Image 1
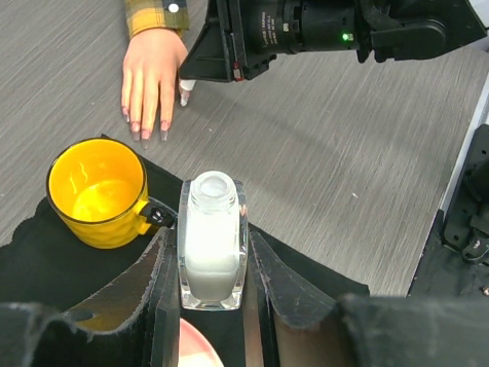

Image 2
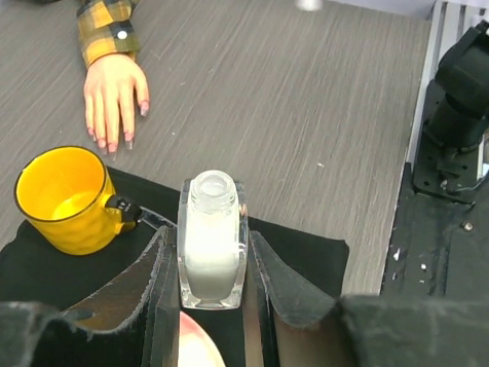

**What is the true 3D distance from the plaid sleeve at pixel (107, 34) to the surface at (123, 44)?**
2.9 centimeters.

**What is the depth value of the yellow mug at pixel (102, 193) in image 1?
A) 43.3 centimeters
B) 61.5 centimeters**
A

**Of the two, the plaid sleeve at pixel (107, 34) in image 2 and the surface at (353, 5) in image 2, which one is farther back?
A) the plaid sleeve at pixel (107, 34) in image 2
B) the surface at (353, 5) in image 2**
B

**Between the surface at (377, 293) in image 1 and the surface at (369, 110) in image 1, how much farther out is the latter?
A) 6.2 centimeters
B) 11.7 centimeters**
B

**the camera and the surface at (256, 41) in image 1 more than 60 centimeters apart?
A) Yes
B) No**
B

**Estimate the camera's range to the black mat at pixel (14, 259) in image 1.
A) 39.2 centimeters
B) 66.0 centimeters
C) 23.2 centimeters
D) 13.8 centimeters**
A

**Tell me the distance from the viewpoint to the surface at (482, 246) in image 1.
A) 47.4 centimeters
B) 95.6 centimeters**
A

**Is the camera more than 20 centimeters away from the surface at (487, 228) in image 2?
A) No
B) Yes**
B

